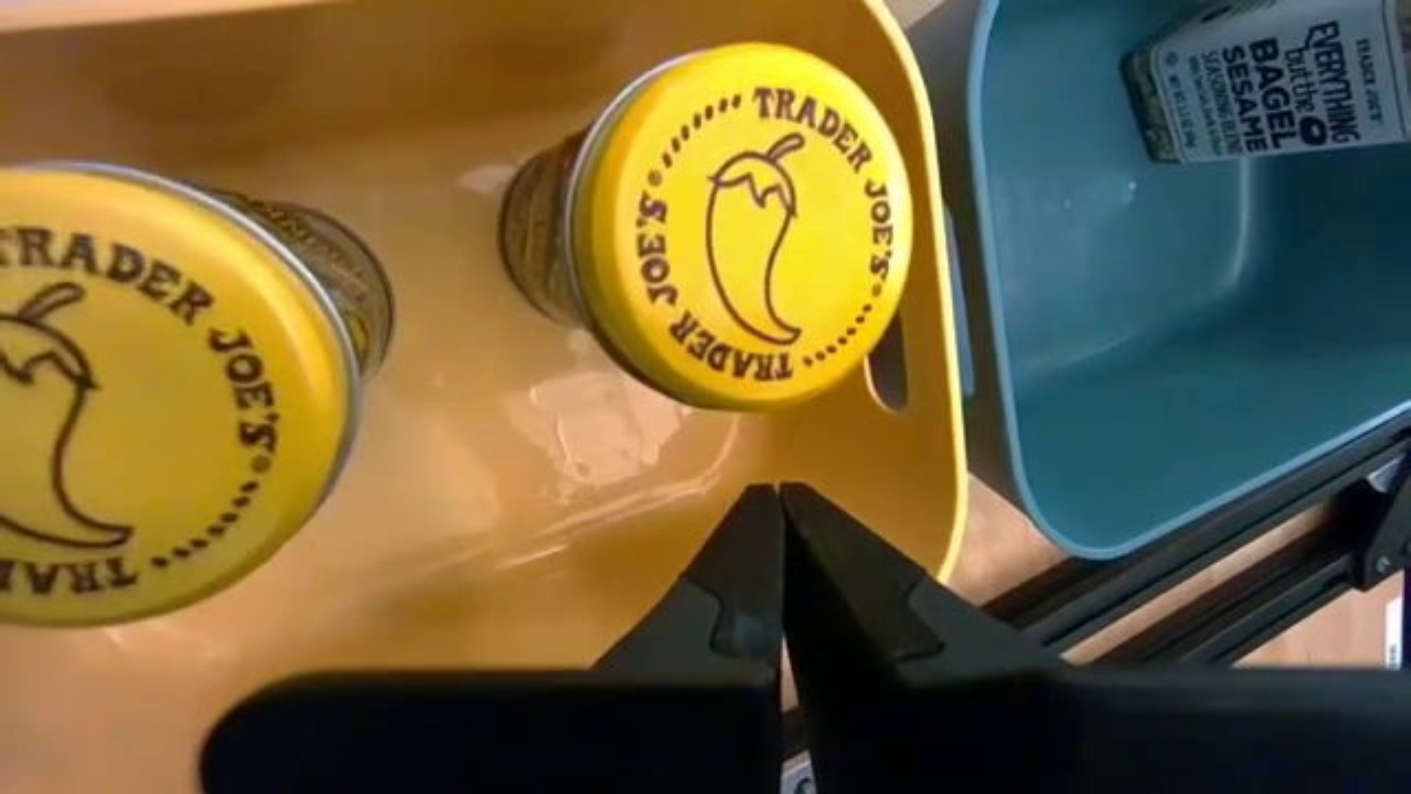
Grasp planning: width of the yellow lid at 741,195?
(a) 92mm (b) 48mm
Answer:
(b)
From the camera, how far is the yellow lid at 741,195?
(a) 64mm (b) 138mm (c) 94mm (d) 44mm
Answer:
(c)
